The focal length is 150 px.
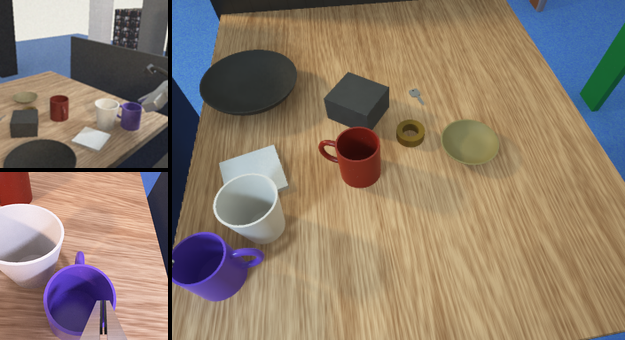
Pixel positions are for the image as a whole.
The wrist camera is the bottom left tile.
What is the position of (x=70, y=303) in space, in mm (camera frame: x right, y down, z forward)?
(-19, 69, 218)

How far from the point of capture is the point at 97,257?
27.4cm

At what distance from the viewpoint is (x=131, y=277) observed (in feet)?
0.85

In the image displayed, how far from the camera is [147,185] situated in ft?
6.36

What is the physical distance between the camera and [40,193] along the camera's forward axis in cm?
34.9

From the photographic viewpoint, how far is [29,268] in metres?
0.15

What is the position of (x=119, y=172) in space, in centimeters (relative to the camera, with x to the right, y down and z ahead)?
(11.9, -27.4, 47.1)

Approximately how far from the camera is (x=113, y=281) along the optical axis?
9.85 inches

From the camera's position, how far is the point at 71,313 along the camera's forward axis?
0.689 ft

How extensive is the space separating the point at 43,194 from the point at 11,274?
241mm

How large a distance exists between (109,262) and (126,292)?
6.2 centimetres

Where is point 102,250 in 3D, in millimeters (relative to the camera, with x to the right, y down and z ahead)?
(37, -11, 285)

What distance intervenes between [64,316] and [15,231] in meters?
0.13

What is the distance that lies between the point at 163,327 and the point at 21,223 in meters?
0.26

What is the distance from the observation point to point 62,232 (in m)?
0.17

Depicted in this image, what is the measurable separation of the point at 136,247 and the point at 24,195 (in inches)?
9.70

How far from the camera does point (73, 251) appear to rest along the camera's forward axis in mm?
273
